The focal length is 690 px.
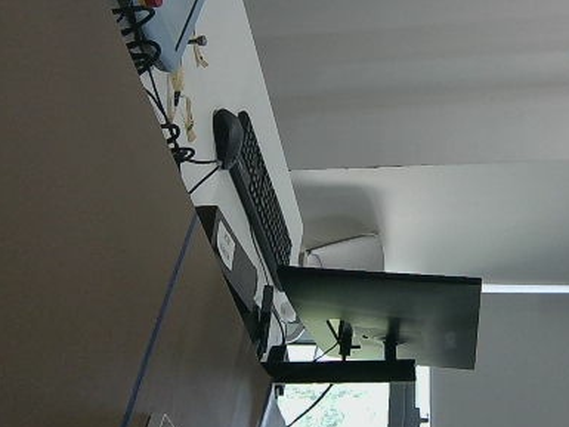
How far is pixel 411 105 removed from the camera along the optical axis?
8.486 ft

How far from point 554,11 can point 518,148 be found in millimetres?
673

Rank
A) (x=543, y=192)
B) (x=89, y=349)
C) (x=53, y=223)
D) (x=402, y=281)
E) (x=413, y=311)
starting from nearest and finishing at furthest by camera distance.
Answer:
(x=53, y=223) < (x=89, y=349) < (x=402, y=281) < (x=413, y=311) < (x=543, y=192)

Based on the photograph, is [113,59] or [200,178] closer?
[113,59]

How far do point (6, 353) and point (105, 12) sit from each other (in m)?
0.319

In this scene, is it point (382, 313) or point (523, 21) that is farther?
point (523, 21)

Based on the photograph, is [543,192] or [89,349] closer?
[89,349]

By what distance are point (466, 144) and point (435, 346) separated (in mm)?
1306

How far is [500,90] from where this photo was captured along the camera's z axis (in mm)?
2528

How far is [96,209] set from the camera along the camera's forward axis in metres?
0.617

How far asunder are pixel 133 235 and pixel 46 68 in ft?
0.637

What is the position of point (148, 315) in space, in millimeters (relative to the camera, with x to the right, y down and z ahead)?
(-137, 103, 709)

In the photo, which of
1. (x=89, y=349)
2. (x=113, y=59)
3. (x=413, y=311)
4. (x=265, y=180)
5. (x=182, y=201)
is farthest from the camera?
(x=265, y=180)

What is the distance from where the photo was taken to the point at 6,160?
1.628ft

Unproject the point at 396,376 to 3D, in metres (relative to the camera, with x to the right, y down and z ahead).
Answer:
(0.201, 0.290, 1.221)

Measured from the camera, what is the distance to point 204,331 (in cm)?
85.9

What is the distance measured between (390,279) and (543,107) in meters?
1.683

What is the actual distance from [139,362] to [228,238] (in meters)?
0.397

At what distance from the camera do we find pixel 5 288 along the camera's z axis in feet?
1.611

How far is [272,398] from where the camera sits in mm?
1140

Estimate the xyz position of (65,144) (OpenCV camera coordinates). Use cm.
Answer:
(-17.7, -5.7, 56.9)

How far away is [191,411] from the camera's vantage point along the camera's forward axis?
31.90 inches

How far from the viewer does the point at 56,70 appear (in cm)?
56.0
